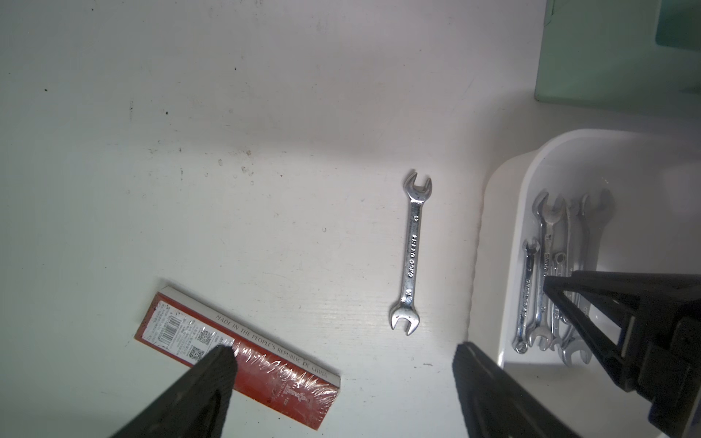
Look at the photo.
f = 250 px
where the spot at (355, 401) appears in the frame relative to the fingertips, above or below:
Below
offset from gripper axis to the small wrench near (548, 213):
Right by 20.3 centimetres / down by 2.1 centimetres
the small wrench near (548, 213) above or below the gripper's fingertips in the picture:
Above
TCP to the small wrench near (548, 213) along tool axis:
15.9 centimetres
